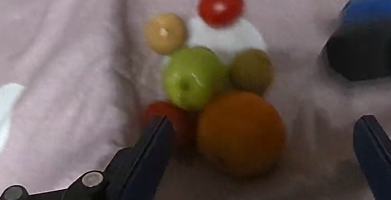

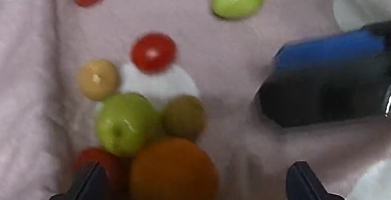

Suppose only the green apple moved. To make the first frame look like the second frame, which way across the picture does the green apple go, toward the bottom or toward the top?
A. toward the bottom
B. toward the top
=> A
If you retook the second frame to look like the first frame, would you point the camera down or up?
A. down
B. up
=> A
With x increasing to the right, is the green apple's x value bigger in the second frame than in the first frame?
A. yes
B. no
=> B
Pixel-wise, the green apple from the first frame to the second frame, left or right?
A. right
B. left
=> B
